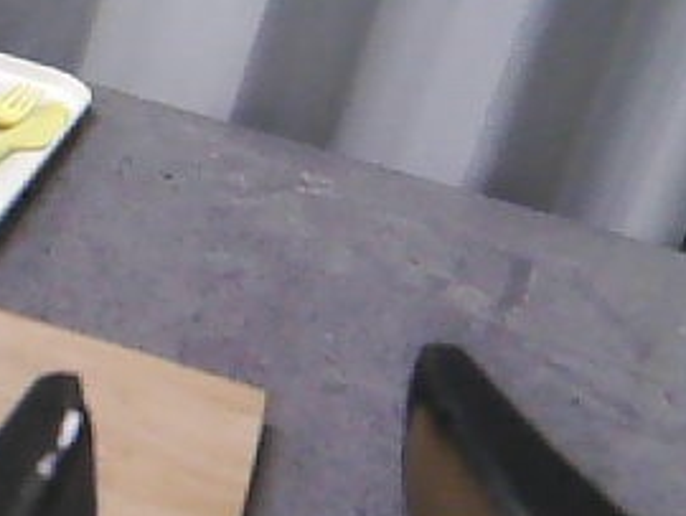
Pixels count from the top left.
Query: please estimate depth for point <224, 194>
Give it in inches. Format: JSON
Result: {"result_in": 27.3}
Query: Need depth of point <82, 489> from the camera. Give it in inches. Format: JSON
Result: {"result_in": 3.9}
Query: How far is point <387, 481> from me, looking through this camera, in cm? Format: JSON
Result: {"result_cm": 49.1}
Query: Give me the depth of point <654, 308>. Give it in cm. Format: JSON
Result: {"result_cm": 72.2}
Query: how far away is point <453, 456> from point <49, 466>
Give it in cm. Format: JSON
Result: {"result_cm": 3.0}
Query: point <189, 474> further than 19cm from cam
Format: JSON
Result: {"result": true}
